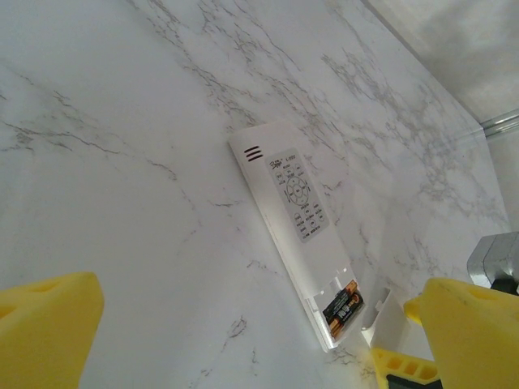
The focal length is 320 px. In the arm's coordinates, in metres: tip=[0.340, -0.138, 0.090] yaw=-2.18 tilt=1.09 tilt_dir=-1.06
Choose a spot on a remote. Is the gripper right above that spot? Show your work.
Remote: pixel (292, 244)
Where the gripper would land: (154, 304)
Offset right in the picture: about 0.078 m
Offset up in the picture: about 0.041 m
Picture right, in the arm's axes = (cos(yaw), sin(yaw)) = (cos(-2.18), sin(-2.18)) = (-0.572, -0.820)
Picture up, in the arm's axes = (-sin(yaw), cos(yaw)) = (0.820, -0.572)
Move = offset right * picture right + offset up * picture up = 0.078 * (-0.572, -0.820) + 0.041 * (0.820, -0.572) = (-0.011, -0.087) m
Target = tip + move = (0.340, -0.138) + (-0.011, -0.087) = (0.329, -0.225) m
Length of the move = sqrt((-0.011)^2 + (-0.087)^2) = 0.088 m
Lined up (within 0.02 m)? 0.088 >= 0.02, so no
